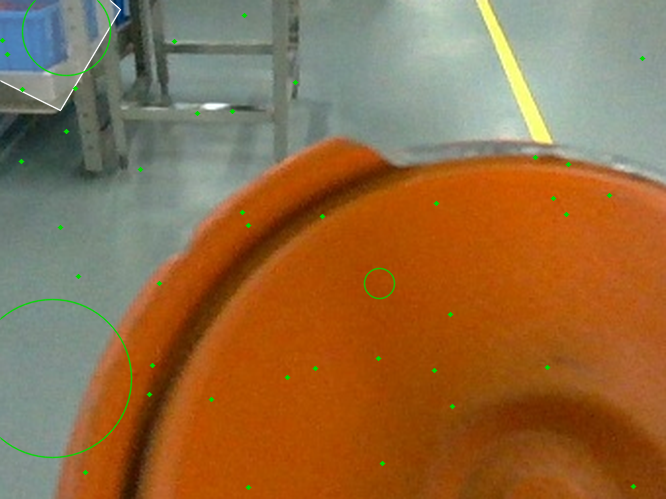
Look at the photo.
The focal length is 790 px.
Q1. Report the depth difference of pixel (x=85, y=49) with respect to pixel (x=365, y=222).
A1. Around 195.8 cm deeper.

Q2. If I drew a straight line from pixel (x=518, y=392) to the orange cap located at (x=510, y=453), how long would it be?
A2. Estimated: 0.6 cm.

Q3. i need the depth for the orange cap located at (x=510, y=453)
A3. About 8.0 cm from the camera.

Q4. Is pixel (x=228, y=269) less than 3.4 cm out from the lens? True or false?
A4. False

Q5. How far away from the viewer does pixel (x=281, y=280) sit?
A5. About 8.2 cm.

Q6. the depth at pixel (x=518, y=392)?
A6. Estimated at 8.1 cm.

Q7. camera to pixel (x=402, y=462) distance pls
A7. Close to 8.0 cm.

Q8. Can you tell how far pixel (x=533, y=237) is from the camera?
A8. 8.3 cm, roughly.

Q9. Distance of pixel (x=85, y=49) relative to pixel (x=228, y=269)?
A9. Close to 213.2 cm.

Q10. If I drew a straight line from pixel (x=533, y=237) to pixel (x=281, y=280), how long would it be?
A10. It comes to 2.7 cm.

